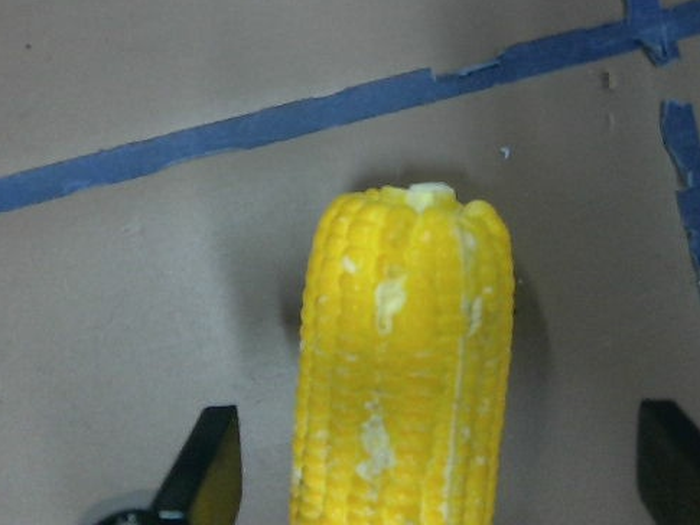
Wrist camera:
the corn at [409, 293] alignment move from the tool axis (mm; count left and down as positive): (+6, -35)
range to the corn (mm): 145
